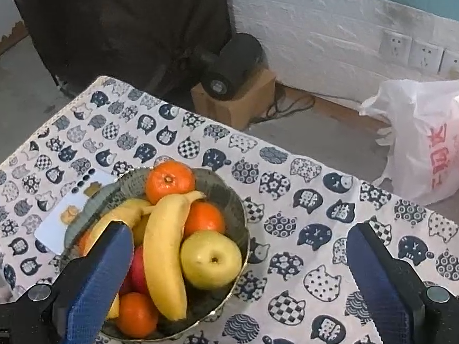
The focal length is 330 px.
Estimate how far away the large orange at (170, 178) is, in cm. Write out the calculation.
True span ≈ 6.4 cm
Edges: (145, 188), (192, 171)
Apparent span = sqrt((192 - 145)^2 + (188 - 171)^2) = 50 px
Depth = focal length * true span / apparent span = 330 * 6.4 / 50 = 42.2 cm
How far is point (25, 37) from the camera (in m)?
2.083
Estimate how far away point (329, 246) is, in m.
0.345
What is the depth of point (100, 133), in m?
0.567
